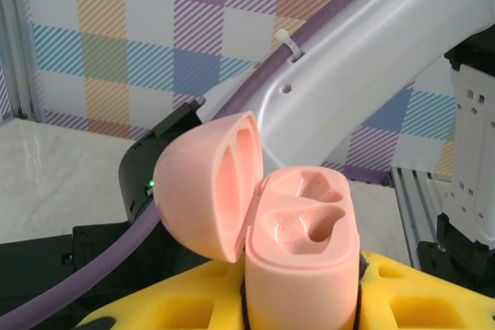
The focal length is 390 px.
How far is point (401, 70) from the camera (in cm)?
21.0
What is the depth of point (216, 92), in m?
0.214
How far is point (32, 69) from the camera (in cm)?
74.5
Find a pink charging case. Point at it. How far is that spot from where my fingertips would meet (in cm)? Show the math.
Where the fingertips would meet: pixel (303, 276), depth ≈ 9.3 cm
Pink charging case: pixel (300, 271), depth ≈ 6.0 cm
Ahead = object depth − fingertip depth = 6.0 − 9.3 = -3.3 cm
Right of the fingertips ≈ -0.1 cm
Down from the fingertips ≈ -1.3 cm
Total distance = √(ahead² + right² + down²) = √((-3.3)² + (-0.1)² + (-1.3)²) = 3.5 cm
